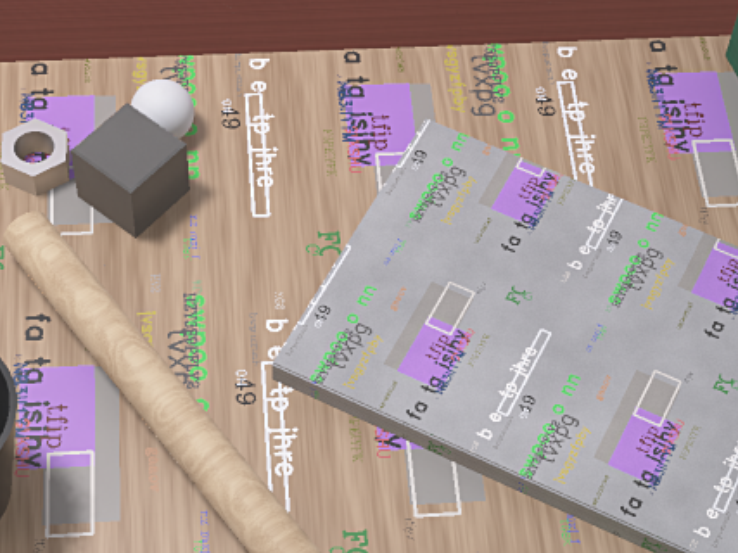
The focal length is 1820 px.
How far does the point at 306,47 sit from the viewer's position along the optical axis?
138.5 cm

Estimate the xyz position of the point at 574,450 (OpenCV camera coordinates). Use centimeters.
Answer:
(9.4, 7.9, 83.1)

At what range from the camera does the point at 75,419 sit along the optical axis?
84.5 centimetres

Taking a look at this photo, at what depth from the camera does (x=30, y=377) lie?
0.86 m

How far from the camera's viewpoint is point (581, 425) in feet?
2.75

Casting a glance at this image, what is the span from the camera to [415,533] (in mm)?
819

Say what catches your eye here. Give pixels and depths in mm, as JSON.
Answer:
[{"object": "ball", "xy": [166, 106], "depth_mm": 914}]

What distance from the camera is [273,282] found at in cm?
89.3

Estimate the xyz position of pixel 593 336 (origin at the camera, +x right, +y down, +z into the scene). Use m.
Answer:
(0.107, 0.028, 0.866)

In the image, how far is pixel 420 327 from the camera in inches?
34.05

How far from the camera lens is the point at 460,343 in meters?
0.86
